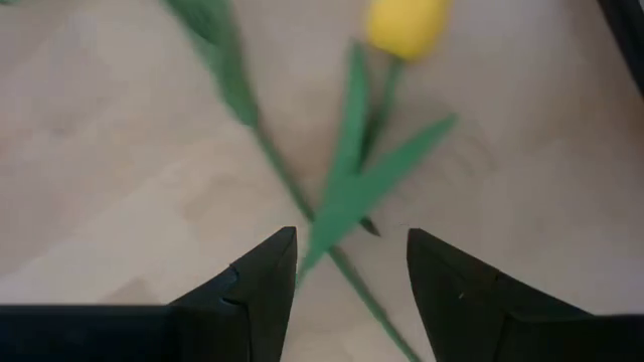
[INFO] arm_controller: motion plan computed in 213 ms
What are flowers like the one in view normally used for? They are normally used for decoration, often in a vase.
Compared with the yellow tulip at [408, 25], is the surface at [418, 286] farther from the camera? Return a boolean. False
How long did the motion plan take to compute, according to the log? 213 ms
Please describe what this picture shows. A pair of black gripper fingers is over a pale surface where a yellow flower and another green stem with leaves are lying.
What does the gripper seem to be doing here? It seems to be getting ready to pick up a flower.
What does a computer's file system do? It organizes how files are stored and found on a drive.
